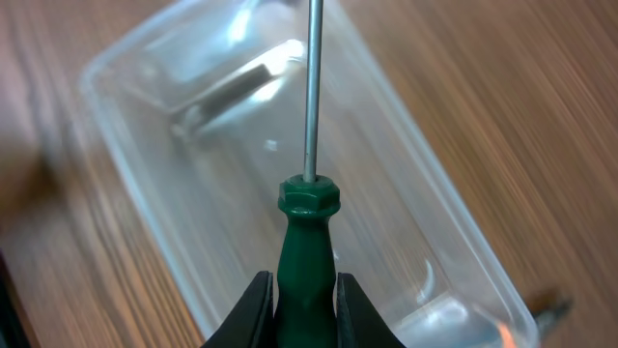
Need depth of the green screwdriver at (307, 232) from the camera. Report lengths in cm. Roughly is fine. 8 centimetres
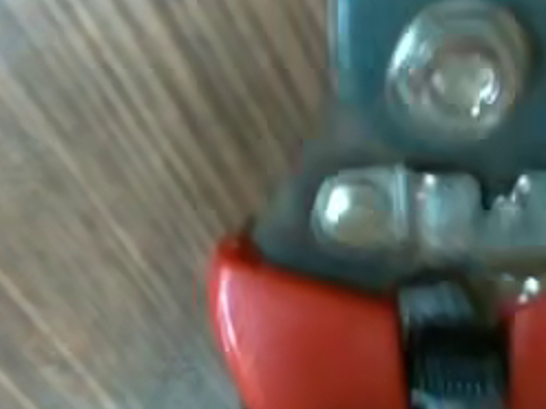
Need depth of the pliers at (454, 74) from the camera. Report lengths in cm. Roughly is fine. 7 centimetres
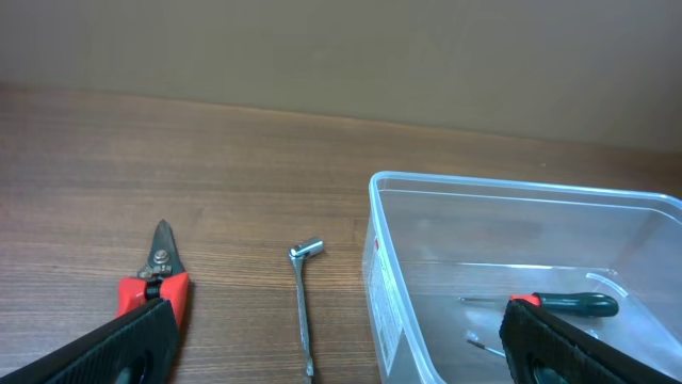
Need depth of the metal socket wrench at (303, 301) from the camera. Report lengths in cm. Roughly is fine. 29 centimetres
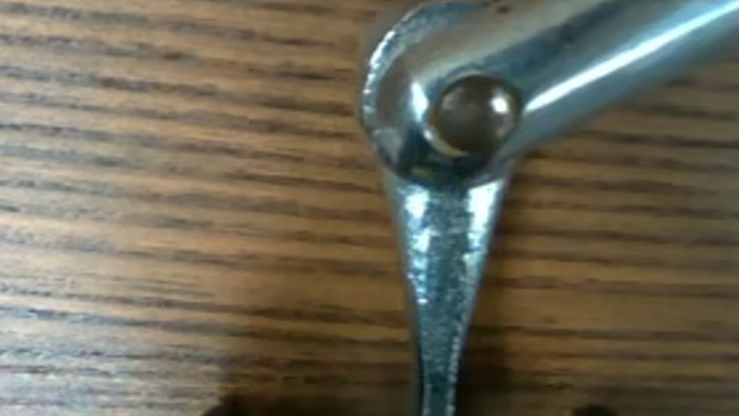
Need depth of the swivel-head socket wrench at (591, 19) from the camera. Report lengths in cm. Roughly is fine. 7 centimetres
